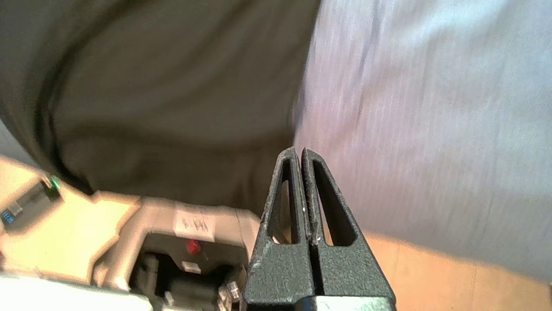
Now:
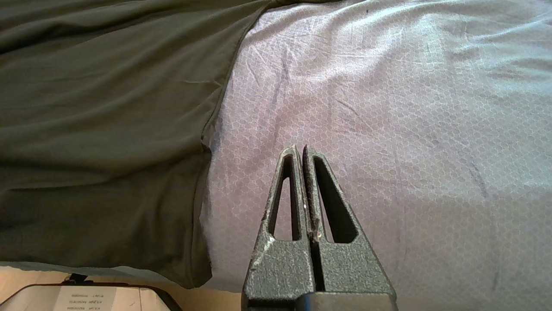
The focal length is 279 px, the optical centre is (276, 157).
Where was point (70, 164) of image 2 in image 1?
[178, 139]
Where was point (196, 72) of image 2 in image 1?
[277, 36]
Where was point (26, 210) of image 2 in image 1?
[153, 170]
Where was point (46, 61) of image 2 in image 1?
[140, 32]
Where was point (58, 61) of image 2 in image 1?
[149, 31]
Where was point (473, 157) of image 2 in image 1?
out of view
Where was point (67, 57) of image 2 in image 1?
[155, 24]
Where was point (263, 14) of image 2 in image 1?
out of view
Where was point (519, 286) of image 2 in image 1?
out of view
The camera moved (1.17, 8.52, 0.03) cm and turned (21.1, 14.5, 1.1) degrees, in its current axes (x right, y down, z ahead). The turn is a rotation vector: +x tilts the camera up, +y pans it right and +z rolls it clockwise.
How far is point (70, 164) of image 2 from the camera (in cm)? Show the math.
In image 1: (178, 139)
Lens distortion: small
Corrected for the turn = (178, 139) rotated by (-21.1, -14.5, -1.1) degrees = (81, 253)
Parallax in y = 253 - 164 = 89 px
Pixels from centre = 253 - 157 = 96 px
Depth = (focal length * move down - pixels from centre * move ahead) / parallax = (279 * 8.52 - 96 * 0.03) / 89 = (2377.08 - 2.88) / 89 = 2374.2 / 89 = 26.7 cm
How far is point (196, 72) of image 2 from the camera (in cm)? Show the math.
In image 1: (277, 36)
Lens distortion: small
Corrected for the turn = (277, 36) rotated by (-21.1, -14.5, -1.1) degrees = (206, 145)
Parallax in y = 145 - 72 = 73 px
Pixels from centre = 145 - 157 = -12 px
Depth = (focal length * move down - pixels from centre * move ahead) / parallax = (279 * 8.52 - (-12) * 0.03) / 73 = (2377.08 - (-0.36)) / 73 = 2377.44 / 73 = 32.6 cm
